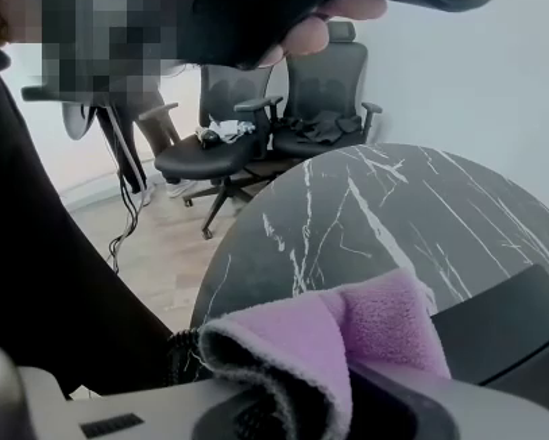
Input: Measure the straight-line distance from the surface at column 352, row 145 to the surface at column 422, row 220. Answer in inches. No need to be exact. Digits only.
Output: 37
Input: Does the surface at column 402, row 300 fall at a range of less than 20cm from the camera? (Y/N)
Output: Y
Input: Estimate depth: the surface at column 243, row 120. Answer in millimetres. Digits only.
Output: 1206
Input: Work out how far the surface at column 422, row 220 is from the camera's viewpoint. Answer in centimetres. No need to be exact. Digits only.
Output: 23
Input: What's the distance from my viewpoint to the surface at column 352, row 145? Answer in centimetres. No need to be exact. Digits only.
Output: 105
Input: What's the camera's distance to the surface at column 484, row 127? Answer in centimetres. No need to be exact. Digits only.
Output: 45
